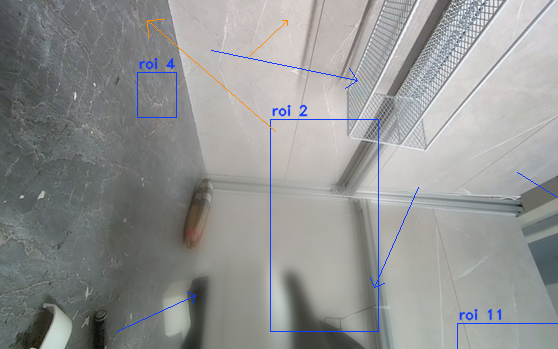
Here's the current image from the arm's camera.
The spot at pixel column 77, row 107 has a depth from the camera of 21.2cm.
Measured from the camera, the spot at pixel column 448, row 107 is 60.5cm away.
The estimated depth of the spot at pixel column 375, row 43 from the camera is 42.8cm.
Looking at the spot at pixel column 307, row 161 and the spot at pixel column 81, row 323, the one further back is the spot at pixel column 307, row 161.
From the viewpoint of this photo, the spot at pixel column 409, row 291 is 86.6cm away.
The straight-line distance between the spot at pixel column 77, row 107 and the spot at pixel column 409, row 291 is 88.2cm.
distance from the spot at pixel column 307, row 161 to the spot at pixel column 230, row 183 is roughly 25.1cm
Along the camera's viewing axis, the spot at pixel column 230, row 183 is 91.4cm out.
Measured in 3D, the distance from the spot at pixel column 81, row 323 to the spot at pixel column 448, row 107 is 65.8cm.
